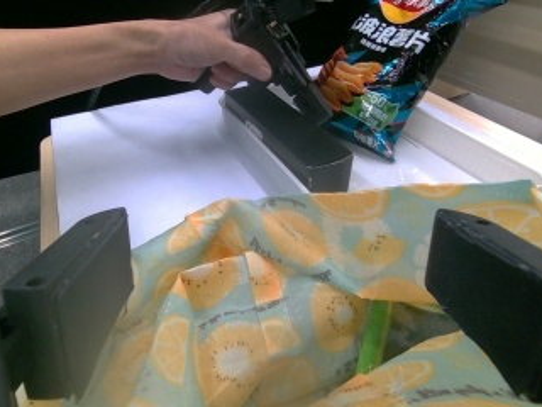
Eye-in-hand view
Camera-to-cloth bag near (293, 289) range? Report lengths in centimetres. From where the picture was taken, the cloth bag near (293, 289) is about 22cm away.
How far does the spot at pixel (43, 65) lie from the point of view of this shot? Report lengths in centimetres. From where the picture was taken, the spot at pixel (43, 65) is about 34cm away.
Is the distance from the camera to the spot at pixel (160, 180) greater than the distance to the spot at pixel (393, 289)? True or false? True
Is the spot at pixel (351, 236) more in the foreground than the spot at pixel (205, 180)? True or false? True
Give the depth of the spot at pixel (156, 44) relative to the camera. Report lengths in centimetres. The spot at pixel (156, 44) is at a depth of 36cm.
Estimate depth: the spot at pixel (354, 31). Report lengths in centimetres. From where the picture was taken, the spot at pixel (354, 31) is about 44cm away.
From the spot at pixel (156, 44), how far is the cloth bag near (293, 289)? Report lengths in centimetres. distance from the spot at pixel (156, 44) to the cloth bag near (293, 289) is roughly 29cm
